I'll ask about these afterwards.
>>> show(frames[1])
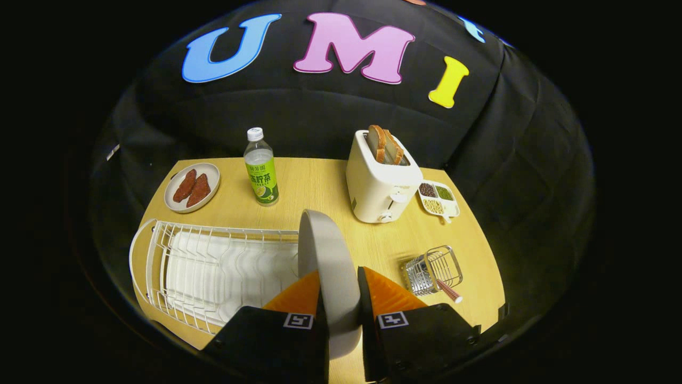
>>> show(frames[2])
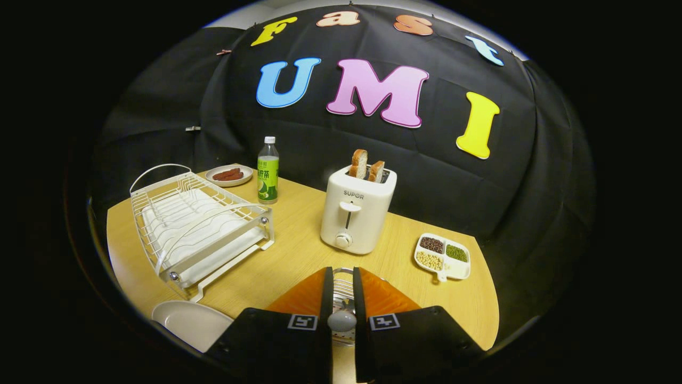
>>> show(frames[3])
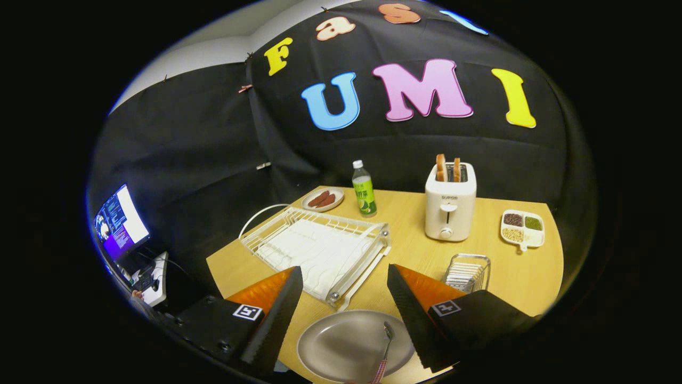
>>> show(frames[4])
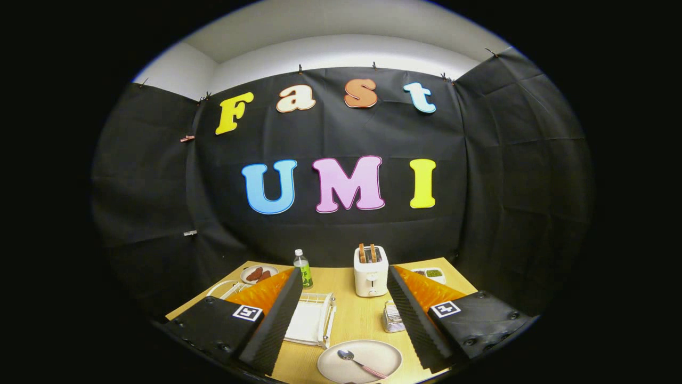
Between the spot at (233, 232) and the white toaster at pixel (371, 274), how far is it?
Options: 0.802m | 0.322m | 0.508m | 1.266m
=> 0.802m
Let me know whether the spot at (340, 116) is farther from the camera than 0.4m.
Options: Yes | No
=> Yes
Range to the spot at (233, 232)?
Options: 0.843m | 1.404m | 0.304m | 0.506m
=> 0.843m
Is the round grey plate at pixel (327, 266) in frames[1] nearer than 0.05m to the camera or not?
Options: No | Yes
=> No
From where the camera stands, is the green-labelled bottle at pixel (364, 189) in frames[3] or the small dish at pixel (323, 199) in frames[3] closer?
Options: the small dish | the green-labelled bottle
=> the green-labelled bottle
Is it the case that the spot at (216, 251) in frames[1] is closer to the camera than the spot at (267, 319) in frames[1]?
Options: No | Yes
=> No
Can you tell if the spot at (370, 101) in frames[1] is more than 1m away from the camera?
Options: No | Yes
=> No
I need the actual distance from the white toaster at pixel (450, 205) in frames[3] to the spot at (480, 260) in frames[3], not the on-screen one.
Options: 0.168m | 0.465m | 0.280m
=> 0.168m
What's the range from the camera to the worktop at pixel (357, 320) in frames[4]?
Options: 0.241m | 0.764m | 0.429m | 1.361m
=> 0.429m
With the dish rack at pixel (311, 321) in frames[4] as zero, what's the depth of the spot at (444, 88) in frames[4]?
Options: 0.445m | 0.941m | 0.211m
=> 0.445m
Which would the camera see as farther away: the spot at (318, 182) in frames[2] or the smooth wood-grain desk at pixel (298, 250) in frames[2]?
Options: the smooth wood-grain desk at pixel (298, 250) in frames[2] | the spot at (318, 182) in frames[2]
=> the spot at (318, 182) in frames[2]
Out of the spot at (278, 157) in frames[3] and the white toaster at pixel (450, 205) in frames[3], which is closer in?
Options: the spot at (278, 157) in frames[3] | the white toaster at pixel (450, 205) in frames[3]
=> the white toaster at pixel (450, 205) in frames[3]
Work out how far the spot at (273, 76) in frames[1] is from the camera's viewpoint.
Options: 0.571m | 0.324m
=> 0.324m
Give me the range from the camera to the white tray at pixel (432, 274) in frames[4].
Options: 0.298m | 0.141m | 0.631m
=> 0.631m
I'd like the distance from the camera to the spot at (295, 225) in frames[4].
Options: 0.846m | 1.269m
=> 0.846m
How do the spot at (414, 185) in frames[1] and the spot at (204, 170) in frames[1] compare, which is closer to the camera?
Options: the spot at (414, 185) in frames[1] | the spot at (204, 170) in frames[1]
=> the spot at (414, 185) in frames[1]
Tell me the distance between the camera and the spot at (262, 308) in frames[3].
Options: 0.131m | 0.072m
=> 0.072m
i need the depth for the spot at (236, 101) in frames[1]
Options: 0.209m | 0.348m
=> 0.348m
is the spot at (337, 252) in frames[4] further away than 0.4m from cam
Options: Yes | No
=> Yes
